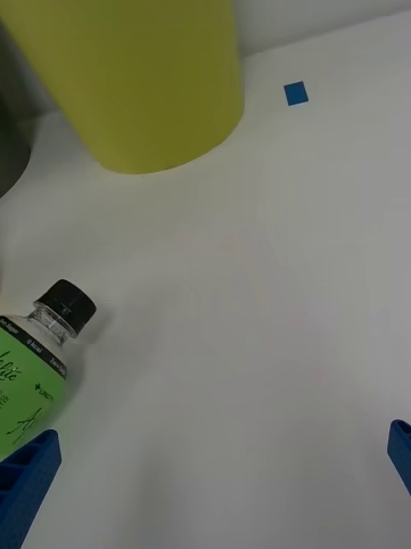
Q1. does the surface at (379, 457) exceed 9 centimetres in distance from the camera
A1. yes

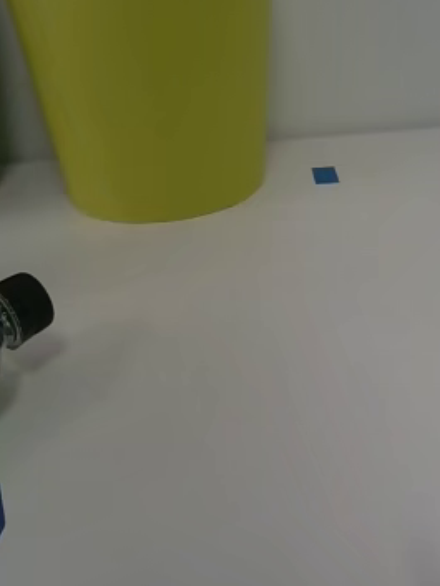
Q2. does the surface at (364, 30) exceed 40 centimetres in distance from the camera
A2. yes

